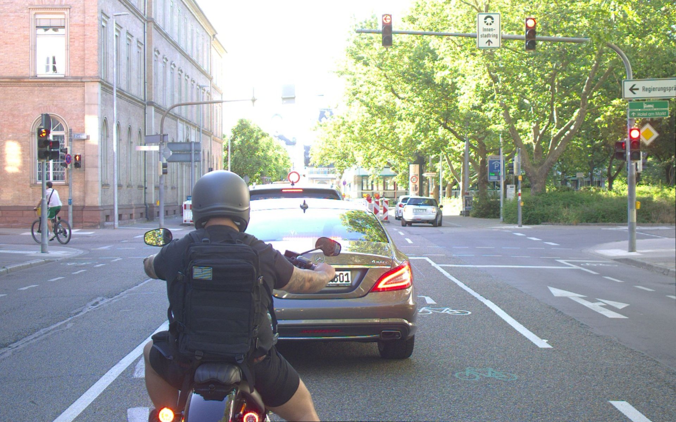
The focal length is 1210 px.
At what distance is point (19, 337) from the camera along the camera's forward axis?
12909 millimetres

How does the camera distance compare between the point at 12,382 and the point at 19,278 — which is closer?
the point at 12,382

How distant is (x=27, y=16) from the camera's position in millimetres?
48291

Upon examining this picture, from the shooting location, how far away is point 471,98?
5941 centimetres

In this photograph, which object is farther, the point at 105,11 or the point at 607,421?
the point at 105,11

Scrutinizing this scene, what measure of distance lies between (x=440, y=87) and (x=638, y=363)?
60.5 metres

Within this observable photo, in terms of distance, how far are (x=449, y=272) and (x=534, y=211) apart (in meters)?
33.5

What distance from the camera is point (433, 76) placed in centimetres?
6882

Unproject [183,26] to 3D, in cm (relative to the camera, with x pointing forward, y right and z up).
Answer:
(6973, -880, 1035)

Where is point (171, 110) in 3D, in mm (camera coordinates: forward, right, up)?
(63724, -8692, 5062)

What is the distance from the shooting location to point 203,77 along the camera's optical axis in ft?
258

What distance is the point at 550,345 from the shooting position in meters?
12.0

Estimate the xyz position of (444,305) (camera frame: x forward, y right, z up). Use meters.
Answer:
(15.95, 1.44, -1.30)

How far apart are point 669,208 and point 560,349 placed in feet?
138

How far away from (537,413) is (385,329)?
1722 millimetres

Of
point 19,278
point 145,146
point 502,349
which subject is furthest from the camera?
point 145,146

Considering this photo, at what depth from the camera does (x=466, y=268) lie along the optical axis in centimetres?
2388

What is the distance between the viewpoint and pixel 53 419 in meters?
8.14

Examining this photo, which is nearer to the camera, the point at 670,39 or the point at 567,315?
the point at 567,315

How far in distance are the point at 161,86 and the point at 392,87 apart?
19.9 meters

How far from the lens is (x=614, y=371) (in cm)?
1038

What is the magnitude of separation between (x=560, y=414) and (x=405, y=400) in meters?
1.19

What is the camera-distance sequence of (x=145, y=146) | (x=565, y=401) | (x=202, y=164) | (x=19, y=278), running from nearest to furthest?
(x=565, y=401), (x=19, y=278), (x=145, y=146), (x=202, y=164)
